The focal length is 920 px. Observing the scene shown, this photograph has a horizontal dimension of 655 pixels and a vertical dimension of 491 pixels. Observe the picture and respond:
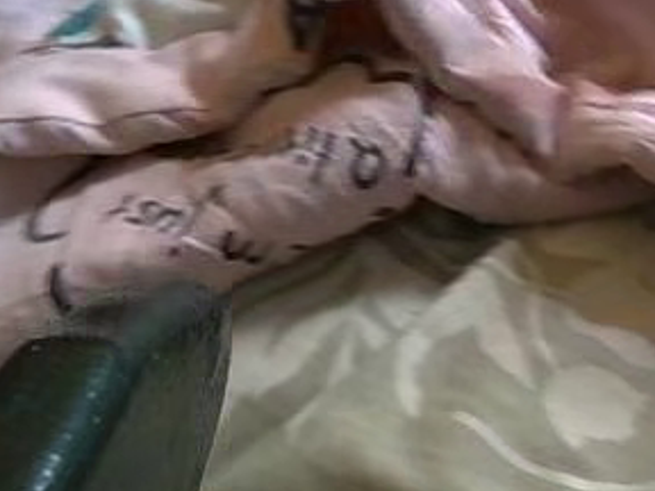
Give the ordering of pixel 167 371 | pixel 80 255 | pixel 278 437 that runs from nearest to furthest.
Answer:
1. pixel 167 371
2. pixel 278 437
3. pixel 80 255

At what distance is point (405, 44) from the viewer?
0.299m

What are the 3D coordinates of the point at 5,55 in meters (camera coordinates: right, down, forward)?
(-0.141, -0.084, 0.438)

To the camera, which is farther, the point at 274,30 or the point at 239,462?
the point at 274,30

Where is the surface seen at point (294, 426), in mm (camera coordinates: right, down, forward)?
(-10, 53, 267)

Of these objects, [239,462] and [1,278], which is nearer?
[239,462]

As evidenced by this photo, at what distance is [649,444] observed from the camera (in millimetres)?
230

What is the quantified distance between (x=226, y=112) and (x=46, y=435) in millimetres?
266

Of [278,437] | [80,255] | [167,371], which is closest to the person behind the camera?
[167,371]

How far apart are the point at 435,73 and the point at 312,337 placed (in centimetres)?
9.4

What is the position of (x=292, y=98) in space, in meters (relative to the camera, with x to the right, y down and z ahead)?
(-0.011, -0.049, 0.313)

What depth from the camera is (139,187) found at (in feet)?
1.041

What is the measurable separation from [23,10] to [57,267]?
21.3 centimetres

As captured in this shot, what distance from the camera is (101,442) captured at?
0.221 ft

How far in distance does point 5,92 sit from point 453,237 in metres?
0.164

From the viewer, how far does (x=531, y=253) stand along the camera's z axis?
294 mm

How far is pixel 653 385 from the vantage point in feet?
0.800

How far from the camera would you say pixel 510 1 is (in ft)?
1.051

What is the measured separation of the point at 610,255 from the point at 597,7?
9.1cm

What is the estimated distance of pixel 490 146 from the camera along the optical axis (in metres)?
0.296

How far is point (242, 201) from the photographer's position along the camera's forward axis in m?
0.292

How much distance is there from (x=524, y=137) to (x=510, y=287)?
0.051 meters
